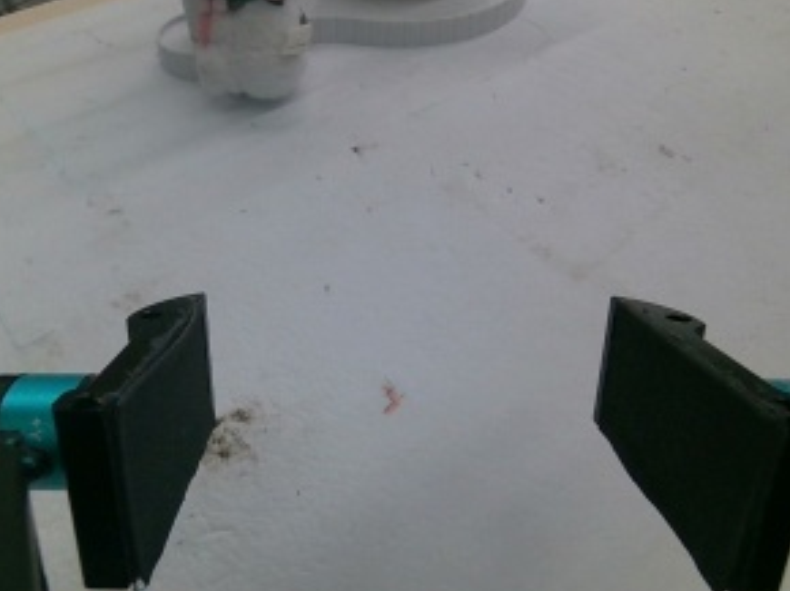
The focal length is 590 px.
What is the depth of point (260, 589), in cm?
15.8
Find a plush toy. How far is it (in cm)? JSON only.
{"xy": [249, 25], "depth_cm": 27.8}
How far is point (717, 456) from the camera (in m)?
0.077
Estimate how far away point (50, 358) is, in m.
0.209
